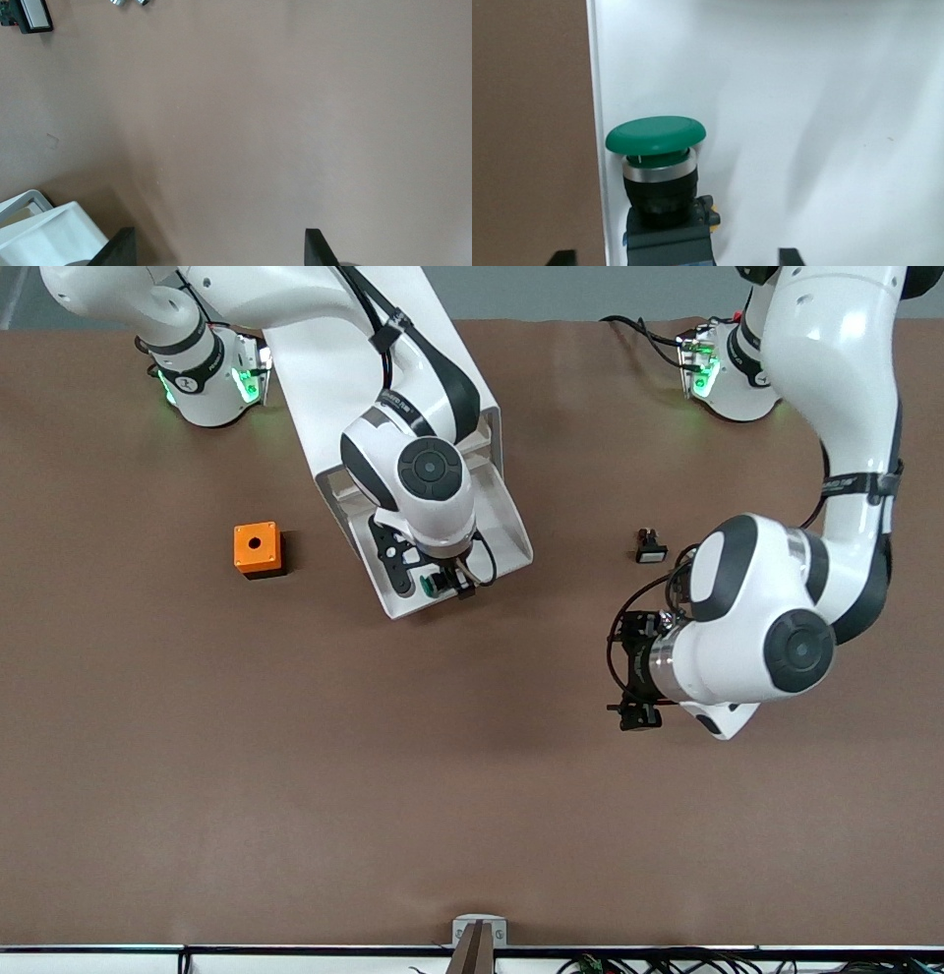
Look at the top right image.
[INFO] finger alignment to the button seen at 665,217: 0.3 in left, then 0.4 in up.
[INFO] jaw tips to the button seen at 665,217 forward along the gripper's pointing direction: 0.9 in.
